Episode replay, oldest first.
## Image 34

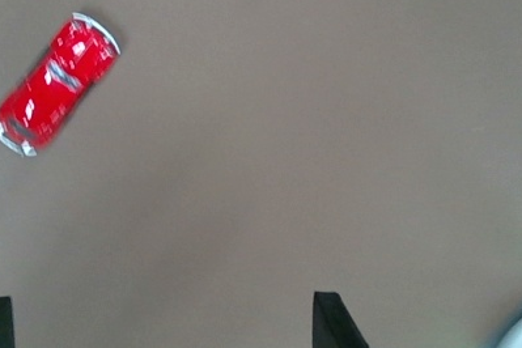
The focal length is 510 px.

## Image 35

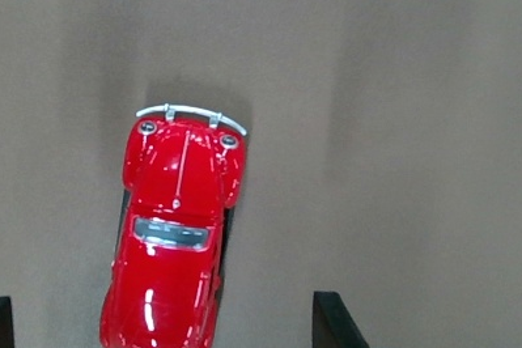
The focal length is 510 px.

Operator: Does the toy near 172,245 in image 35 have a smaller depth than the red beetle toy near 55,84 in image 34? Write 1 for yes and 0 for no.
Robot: 1
